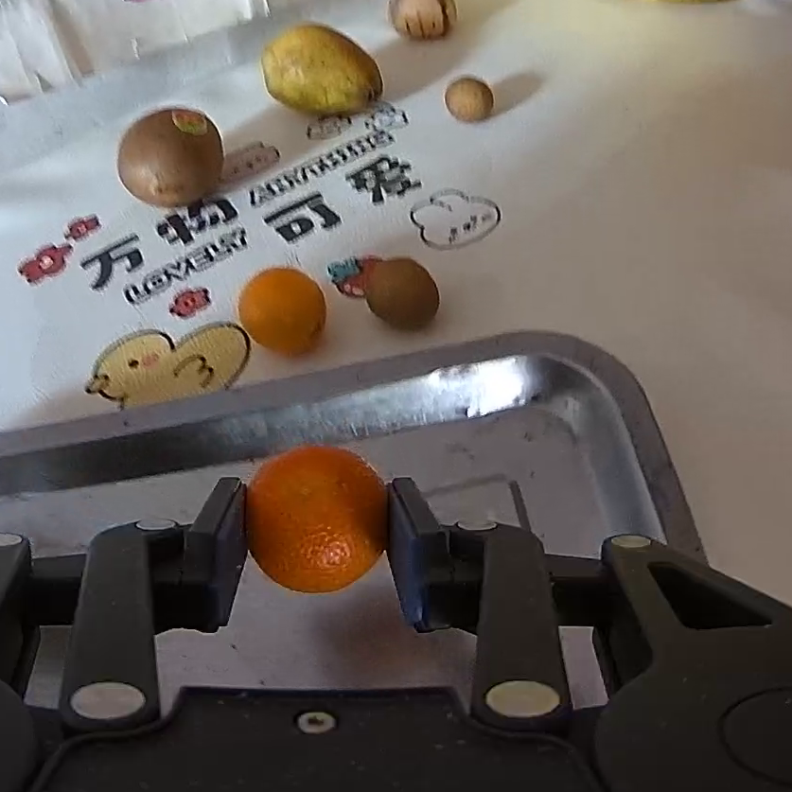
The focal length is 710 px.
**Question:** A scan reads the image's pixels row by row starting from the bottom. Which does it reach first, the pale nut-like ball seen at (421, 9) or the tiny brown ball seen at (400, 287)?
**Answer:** The tiny brown ball

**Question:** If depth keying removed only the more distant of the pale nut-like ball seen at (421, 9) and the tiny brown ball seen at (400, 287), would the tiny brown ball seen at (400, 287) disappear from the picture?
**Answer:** No

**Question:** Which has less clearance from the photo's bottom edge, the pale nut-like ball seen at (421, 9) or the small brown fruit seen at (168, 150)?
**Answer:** The small brown fruit

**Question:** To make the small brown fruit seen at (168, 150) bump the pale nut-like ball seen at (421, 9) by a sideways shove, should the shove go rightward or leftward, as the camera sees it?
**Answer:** Rightward

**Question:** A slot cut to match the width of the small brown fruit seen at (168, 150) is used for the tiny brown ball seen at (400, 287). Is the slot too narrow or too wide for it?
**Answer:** Too wide

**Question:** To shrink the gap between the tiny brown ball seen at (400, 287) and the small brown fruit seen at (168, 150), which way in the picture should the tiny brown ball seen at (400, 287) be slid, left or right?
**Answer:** Left

